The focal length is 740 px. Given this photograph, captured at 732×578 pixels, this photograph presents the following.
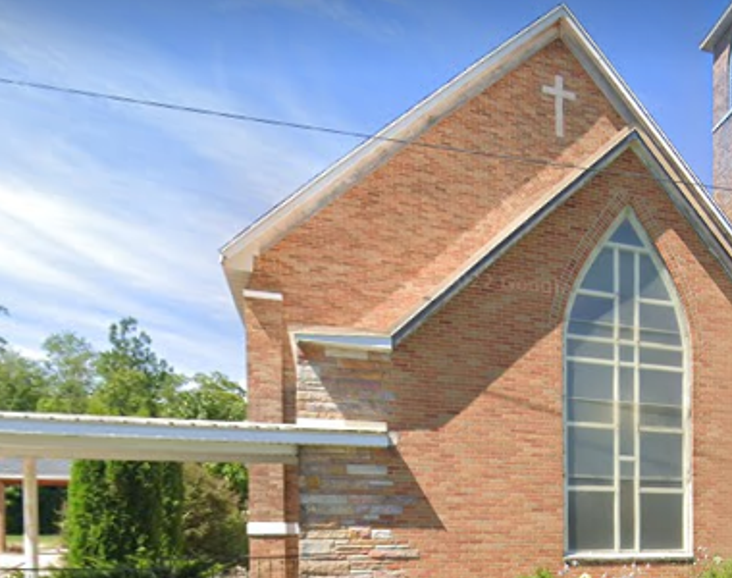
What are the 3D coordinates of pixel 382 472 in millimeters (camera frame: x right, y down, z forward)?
(297, 3034, 12438)

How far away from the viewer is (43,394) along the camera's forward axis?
68448 millimetres

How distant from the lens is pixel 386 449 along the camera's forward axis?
41.1ft

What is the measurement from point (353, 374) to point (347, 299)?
1847 mm

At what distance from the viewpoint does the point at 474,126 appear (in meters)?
15.2

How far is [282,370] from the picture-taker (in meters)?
13.7

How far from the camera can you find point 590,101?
1575 centimetres

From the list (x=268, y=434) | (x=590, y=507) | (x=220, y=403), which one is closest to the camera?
(x=268, y=434)

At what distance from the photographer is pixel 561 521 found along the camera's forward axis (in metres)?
13.2

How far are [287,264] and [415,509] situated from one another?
488 centimetres

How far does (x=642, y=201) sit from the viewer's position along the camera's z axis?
14.7m

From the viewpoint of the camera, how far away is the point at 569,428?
1371 cm

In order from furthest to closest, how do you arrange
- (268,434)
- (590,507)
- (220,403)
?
(220,403) > (590,507) > (268,434)

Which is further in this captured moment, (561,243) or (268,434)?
(561,243)

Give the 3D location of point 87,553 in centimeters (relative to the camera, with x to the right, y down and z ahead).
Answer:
(-546, 524, 1563)

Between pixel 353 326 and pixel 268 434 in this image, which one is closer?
pixel 268 434

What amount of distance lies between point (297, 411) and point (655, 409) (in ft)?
23.4

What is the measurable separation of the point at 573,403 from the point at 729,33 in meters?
14.4

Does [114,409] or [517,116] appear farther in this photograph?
[114,409]

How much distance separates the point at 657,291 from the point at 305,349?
735 centimetres

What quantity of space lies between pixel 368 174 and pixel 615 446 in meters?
7.09

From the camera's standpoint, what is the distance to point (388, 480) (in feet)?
40.8

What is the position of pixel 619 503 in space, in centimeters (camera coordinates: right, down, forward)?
(480, 407, 1378)
